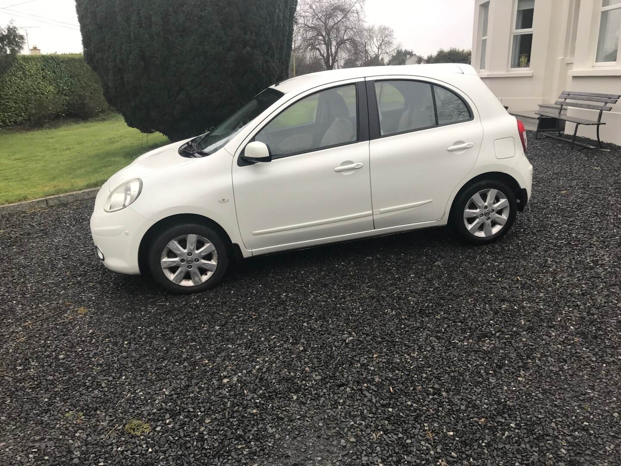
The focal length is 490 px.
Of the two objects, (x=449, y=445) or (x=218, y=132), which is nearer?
(x=449, y=445)

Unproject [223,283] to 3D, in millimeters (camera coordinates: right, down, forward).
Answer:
(-811, 467, 4582)

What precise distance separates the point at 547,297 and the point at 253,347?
2.32 m

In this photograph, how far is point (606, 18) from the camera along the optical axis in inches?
382

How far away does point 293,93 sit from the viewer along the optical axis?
4.45 meters

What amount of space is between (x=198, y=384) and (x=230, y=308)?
40.3 inches

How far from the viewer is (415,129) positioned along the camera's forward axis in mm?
4594

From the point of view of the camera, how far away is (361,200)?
450 cm

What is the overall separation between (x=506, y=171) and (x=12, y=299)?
4.82 meters

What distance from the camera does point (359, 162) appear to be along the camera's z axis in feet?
14.4

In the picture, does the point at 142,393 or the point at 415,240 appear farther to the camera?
the point at 415,240

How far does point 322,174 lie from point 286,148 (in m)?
0.40

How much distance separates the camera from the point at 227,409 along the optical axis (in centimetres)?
289

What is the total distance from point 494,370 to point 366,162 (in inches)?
82.9

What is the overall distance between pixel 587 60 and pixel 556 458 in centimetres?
996

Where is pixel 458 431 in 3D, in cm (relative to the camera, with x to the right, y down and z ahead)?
(78, 105, 261)

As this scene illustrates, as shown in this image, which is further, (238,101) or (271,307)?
(238,101)

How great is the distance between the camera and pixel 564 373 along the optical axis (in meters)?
3.01

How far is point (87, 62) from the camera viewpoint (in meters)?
10.3

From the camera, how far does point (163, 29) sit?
29.7 feet

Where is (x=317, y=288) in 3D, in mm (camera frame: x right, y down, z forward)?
(63, 485, 4352)

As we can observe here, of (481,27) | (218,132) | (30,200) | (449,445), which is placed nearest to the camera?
(449,445)

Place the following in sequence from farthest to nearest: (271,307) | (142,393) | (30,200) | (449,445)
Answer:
(30,200)
(271,307)
(142,393)
(449,445)
